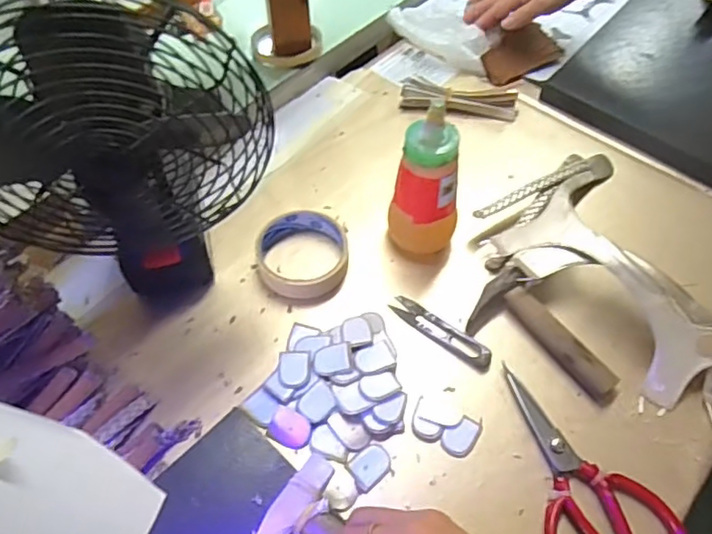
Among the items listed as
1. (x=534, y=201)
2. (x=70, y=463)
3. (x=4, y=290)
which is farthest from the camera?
(x=534, y=201)

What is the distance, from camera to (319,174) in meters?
0.617

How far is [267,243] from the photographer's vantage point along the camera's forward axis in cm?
55.8

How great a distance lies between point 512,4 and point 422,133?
1.120 ft

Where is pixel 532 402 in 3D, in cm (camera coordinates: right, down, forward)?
(14.4, 11.0, 47.5)

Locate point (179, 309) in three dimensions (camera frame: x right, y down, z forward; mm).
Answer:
(-160, 38, 528)

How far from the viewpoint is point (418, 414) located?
470mm

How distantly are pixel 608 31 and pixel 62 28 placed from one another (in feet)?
2.229

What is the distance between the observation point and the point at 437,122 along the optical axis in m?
0.458

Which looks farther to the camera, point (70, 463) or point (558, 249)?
point (558, 249)

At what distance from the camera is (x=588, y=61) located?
0.715 metres

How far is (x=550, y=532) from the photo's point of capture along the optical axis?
0.420 m

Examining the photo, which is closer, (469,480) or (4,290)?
(4,290)

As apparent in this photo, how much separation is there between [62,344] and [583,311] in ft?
1.470

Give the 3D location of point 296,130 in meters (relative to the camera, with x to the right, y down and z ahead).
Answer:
(-0.066, -0.153, 0.652)

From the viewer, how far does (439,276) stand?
55.3cm

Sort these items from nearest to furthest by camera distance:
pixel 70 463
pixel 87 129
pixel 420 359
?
pixel 70 463 → pixel 87 129 → pixel 420 359

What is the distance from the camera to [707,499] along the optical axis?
1134 mm

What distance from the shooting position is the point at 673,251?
1.920ft

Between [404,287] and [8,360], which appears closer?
[8,360]

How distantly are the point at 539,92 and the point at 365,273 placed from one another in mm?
332

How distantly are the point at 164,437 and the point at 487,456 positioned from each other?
0.251 m

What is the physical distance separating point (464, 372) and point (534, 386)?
0.190 ft
